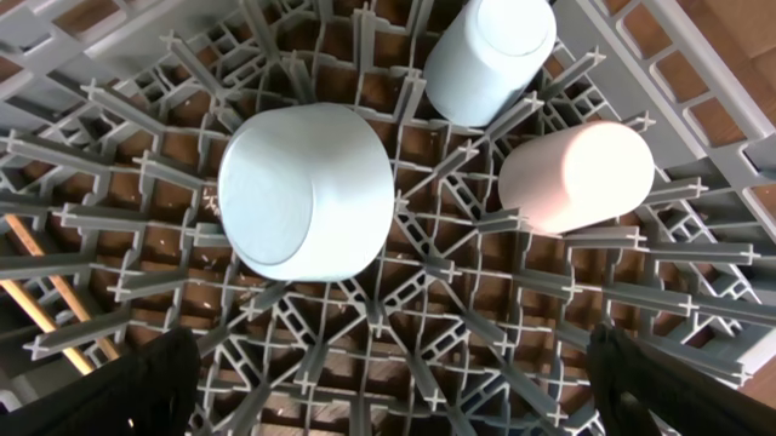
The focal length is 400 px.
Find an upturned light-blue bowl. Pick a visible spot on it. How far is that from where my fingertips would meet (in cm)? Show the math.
Where the fingertips would meet: at (383, 360), depth ≈ 9.5 cm
Upturned light-blue bowl: at (306, 191), depth ≈ 20.7 cm
Ahead = object depth - fingertip depth = 20.7 - 9.5 = 11.2 cm
Right of the fingertips ≈ -4.1 cm
Down from the fingertips ≈ -4.8 cm
Distance = √(ahead² + right² + down²) = √(11.2² + (-4.1)² + (-4.8)²) = 12.9 cm
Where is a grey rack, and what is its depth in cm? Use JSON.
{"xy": [110, 159], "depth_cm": 30.7}
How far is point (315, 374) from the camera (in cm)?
27.9
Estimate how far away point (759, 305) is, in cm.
27.5
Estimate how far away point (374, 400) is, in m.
0.306
